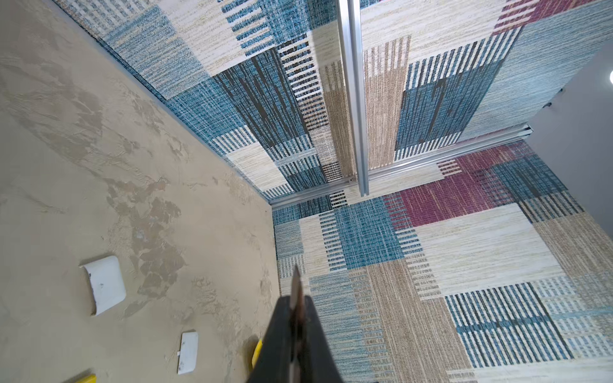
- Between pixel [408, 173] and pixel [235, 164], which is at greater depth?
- pixel [408, 173]
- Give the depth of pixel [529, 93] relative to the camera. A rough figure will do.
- 0.59m
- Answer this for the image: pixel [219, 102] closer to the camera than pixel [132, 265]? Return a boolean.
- false
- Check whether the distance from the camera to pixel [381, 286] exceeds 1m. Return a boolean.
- false
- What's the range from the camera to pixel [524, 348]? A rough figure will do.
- 0.53m
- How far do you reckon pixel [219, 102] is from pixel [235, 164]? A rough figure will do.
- 0.23m
